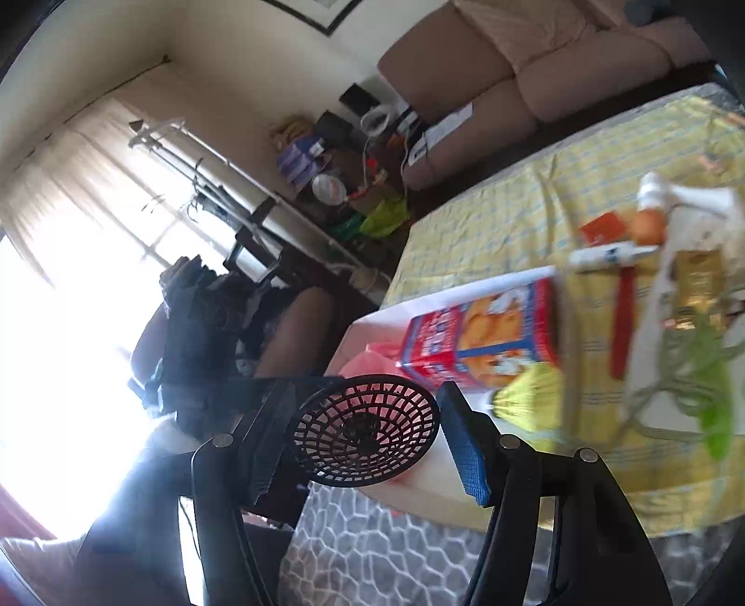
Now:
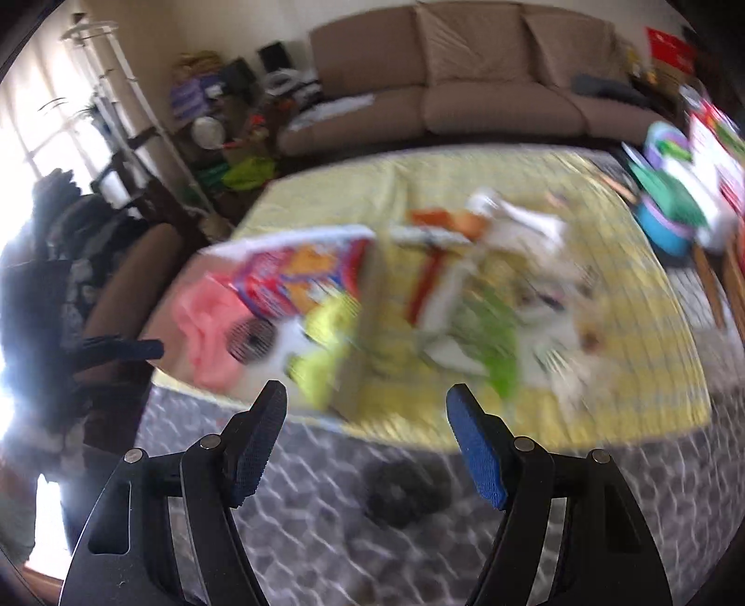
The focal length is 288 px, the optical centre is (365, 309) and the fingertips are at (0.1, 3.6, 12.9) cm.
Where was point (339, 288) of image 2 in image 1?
[533, 356]
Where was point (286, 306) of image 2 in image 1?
[467, 379]
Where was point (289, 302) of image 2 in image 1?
[470, 376]
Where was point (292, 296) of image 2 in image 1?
[473, 371]
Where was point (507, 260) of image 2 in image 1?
[700, 263]
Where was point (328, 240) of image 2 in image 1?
[503, 292]
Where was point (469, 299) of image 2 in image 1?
[673, 329]
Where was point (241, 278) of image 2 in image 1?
[408, 351]
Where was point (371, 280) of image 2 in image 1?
[567, 336]
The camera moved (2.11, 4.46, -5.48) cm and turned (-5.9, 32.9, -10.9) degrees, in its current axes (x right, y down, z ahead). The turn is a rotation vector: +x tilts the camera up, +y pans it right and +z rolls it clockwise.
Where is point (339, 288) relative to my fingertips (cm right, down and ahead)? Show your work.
In image 1: (533, 356)
Lens distortion: too large to triangulate
Depth by eye ≈ 27.1 cm
Right of the camera = (x - centre x) · depth / focal length = (339 - 365) · 27.1 / 288 = -2.4 cm
Down from the camera = (y - centre y) · depth / focal length = (288 - 309) · 27.1 / 288 = -2.0 cm
From the fingertips = (right, down, depth) - fingertips = (-2.4, -2.0, 27.1) - (0.1, 3.6, 12.9) = (-2.5, -5.6, 14.2) cm
Would the fingertips close on that exact spot? no
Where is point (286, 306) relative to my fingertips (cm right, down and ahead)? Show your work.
In image 1: (467, 379)
Lens distortion: too large to triangulate
Depth by eye ≈ 31.5 cm
Right of the camera ≈ -8.9 cm
Down from the camera ≈ -0.4 cm
From the fingertips = (right, down, depth) - fingertips = (-8.9, -0.4, 31.5) - (0.1, 3.6, 12.9) = (-9.0, -4.0, 18.6) cm
Would the fingertips close on that exact spot? no
